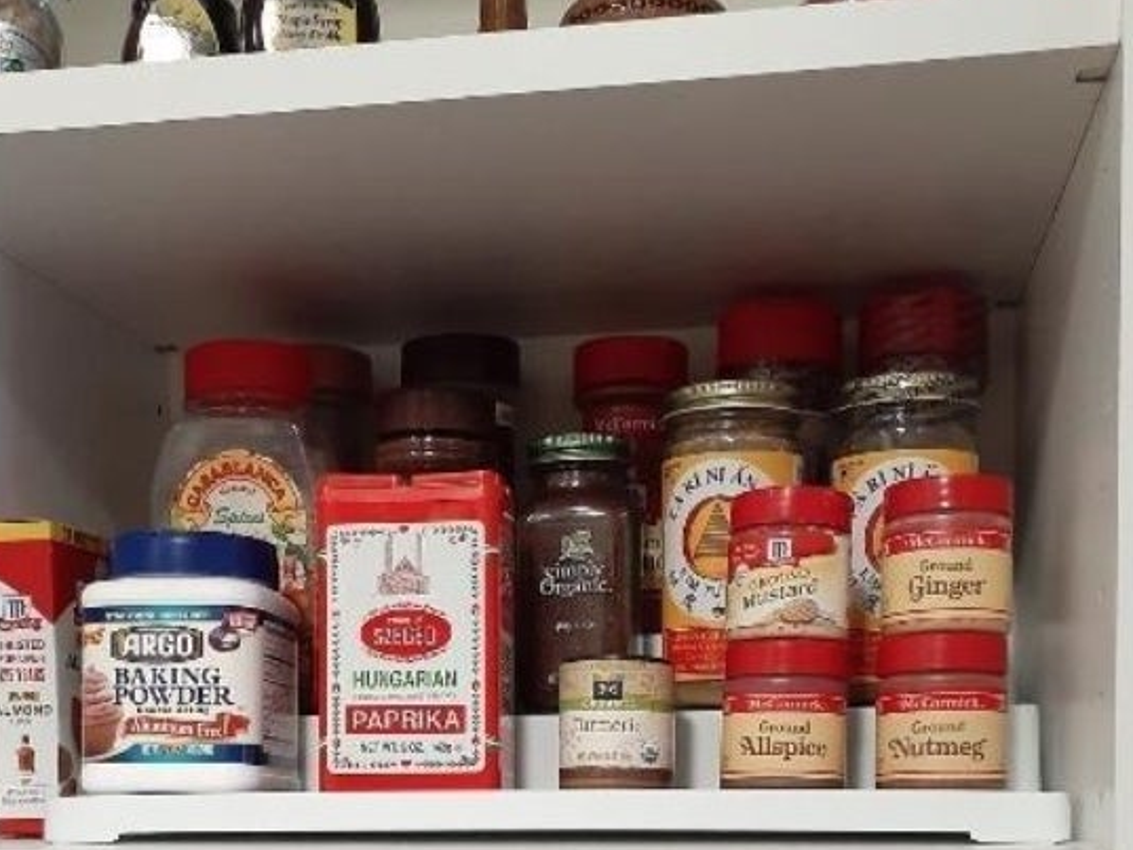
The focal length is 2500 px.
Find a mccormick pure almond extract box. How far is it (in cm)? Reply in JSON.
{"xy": [34, 663], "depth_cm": 95.4}
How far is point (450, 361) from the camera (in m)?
1.005
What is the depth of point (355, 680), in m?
0.902
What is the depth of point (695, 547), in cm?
93.8
